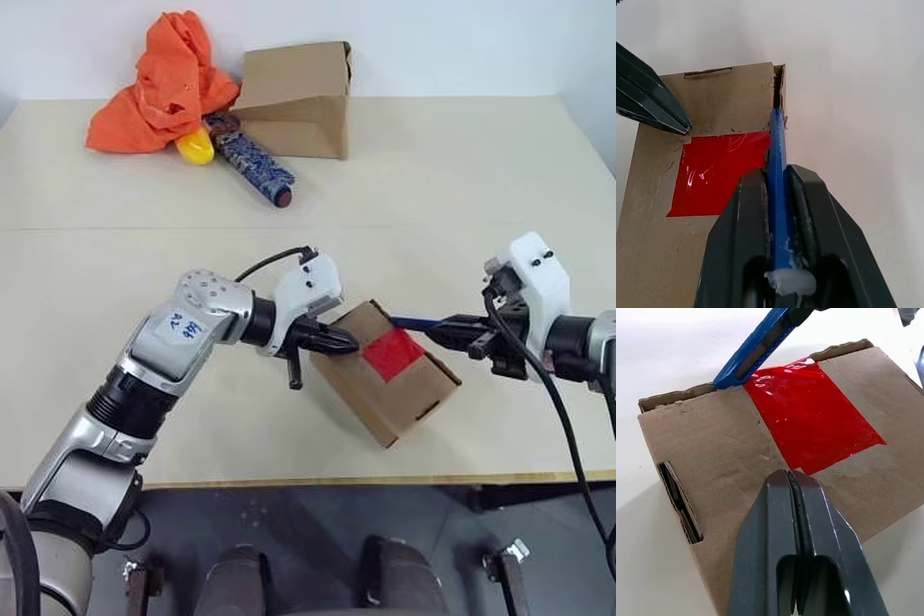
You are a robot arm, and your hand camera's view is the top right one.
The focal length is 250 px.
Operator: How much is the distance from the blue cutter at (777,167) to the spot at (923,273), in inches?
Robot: Roughly 5.3 in.
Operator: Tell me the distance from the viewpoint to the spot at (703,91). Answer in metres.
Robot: Roughly 0.152 m.
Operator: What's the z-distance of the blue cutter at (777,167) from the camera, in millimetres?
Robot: Roughly 84 mm.
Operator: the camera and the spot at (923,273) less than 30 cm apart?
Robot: Yes.
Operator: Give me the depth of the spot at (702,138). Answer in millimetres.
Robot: Roughly 141 mm.
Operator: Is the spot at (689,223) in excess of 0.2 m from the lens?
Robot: No.
